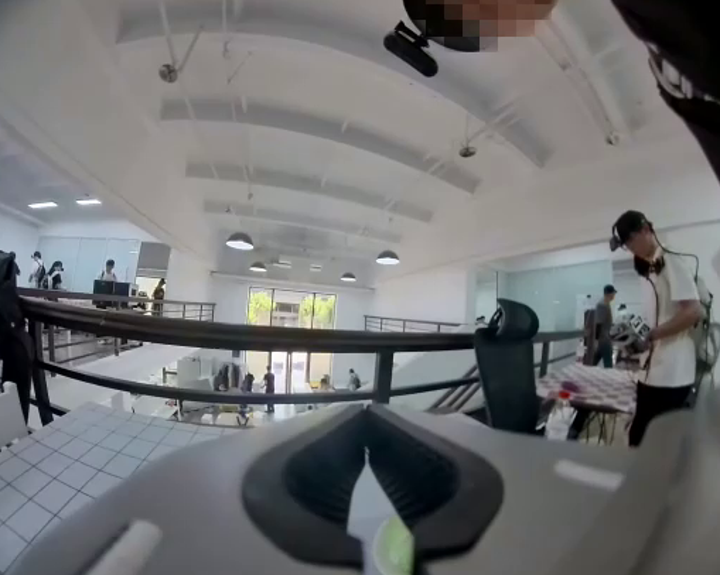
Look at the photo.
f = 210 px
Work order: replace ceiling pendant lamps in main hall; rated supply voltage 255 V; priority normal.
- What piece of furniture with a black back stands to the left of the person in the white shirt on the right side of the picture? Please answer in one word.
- Chair
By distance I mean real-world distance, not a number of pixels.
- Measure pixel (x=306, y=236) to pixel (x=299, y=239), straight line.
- 0.19 metres
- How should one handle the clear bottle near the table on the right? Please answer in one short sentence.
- Grip it gently around its body and keep it upright.
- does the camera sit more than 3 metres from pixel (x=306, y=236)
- yes
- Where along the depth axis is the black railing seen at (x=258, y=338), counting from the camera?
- 0.59 metres
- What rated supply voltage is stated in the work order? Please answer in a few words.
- 255 V
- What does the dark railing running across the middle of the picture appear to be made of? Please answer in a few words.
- Dark painted metal
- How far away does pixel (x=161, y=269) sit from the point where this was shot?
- 3.42 metres
